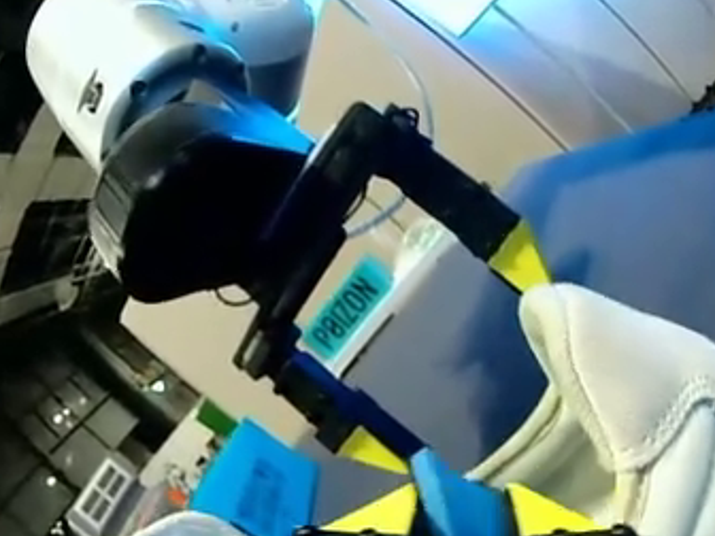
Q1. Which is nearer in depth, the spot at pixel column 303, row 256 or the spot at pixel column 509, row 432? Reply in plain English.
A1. In this photo, of the spot at pixel column 303, row 256 and the spot at pixel column 509, row 432, the one closer to the camera is the spot at pixel column 303, row 256.

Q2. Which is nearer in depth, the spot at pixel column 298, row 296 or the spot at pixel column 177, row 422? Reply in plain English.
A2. In this photo, of the spot at pixel column 298, row 296 and the spot at pixel column 177, row 422, the one closer to the camera is the spot at pixel column 298, row 296.

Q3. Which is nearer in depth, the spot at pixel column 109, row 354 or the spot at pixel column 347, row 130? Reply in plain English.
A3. In this photo, of the spot at pixel column 109, row 354 and the spot at pixel column 347, row 130, the one closer to the camera is the spot at pixel column 347, row 130.

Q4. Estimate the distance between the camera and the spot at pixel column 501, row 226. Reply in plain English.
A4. The range from the camera to the spot at pixel column 501, row 226 is 15.0 cm.

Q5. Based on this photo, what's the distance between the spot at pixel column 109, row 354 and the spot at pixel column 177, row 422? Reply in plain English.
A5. The estimated distance from the spot at pixel column 177, row 422 to the spot at pixel column 109, row 354 is 152.0 cm.

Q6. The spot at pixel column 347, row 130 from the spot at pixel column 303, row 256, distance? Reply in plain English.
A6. The distance of the spot at pixel column 347, row 130 from the spot at pixel column 303, row 256 is about 5.6 cm.

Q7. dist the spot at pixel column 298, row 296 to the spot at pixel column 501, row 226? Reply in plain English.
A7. The spot at pixel column 501, row 226 lies at a distance from the spot at pixel column 298, row 296 of about 9.2 cm.

